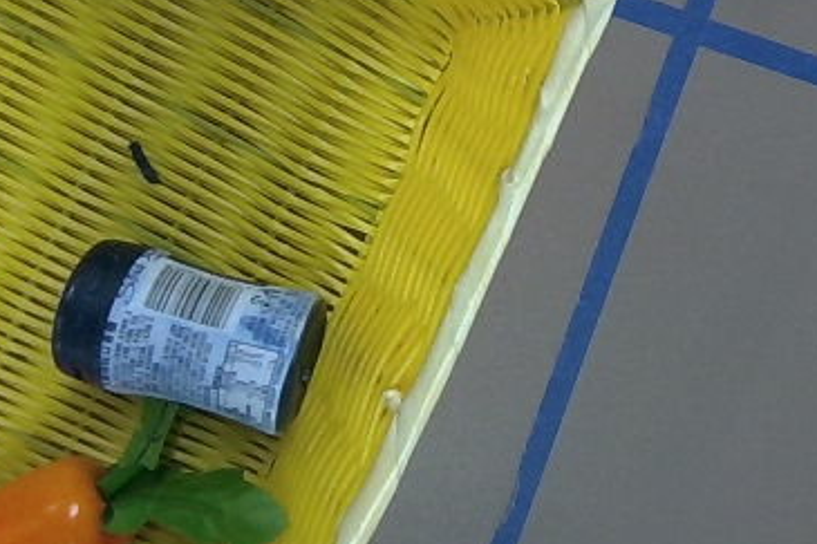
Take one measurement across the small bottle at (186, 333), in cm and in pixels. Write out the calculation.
Actual size ≈ 4.3 cm
Endpoints: (168, 401), (204, 272)
Apparent size = √((204 − 168)² + (401 − 272)²) = 134 px
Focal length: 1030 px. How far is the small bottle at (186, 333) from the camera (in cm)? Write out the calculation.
Distance = focal length × actual size / apparent size = 1030 × 4.3 / 134 = 33.1 cm
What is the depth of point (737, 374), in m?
0.398
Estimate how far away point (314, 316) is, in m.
0.345
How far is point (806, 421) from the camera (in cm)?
40.3
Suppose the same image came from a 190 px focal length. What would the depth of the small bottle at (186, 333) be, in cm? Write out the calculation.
Distance = focal length × actual size / apparent size = 190 × 4.3 / 134 = 6.1 cm
